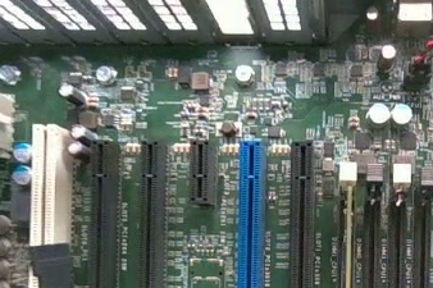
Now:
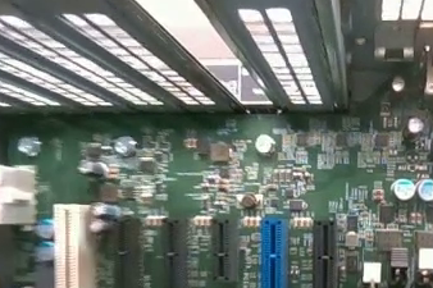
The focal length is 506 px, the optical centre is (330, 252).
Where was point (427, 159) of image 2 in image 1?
[400, 88]
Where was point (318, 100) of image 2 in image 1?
[297, 25]
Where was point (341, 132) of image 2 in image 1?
[318, 63]
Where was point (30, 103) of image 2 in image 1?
[12, 24]
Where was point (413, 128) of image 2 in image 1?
[387, 54]
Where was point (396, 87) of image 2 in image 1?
[370, 16]
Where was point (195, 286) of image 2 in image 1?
[173, 212]
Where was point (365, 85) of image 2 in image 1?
[341, 21]
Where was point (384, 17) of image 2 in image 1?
out of view
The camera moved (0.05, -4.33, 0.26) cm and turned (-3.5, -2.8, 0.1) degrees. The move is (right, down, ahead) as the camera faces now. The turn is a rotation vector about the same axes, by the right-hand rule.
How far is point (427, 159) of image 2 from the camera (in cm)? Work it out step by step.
Same point in image 1: (400, 88)
Lens distortion: small
Without the rotation = (400, 88) rotated by (3.5, 2.8, -0.1) degrees = (427, 51)
Parallax in y = 51 − 159 = -108 px
Pixels from centre = 51 − 252 = -201 px
Depth = (focal length × move down − pixels from centre × move ahead) ÷ parallax = (506 × (-4.33) − (-201) × 0.26) ÷ (-108) = (-2190.98 − (-52.26)) ÷ (-108) = -2138.72 ÷ (-108) = 19.8 cm
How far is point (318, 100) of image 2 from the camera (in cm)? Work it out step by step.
Same point in image 1: (297, 25)
Lens distortion: small
Without the rotation = (297, 25) rotated by (3.5, 2.8, -0.1) degrees = (321, -13)
Parallax in y = -13 − 100 = -113 px
Pixels from centre = -13 − 252 = -265 px
Depth = (focal length × move down − pixels from centre × move ahead) ÷ parallax = (506 × (-4.33) − (-265) × 0.26) ÷ (-113) = (-2190.98 − (-68.9)) ÷ (-113) = -2122.08 ÷ (-113) = 18.8 cm
